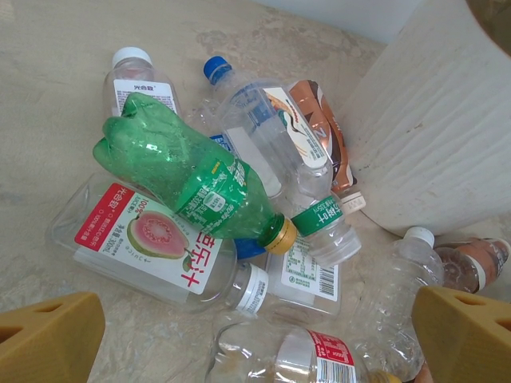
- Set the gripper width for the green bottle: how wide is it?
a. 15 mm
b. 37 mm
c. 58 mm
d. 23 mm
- c
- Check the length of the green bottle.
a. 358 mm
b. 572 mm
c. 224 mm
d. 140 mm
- d
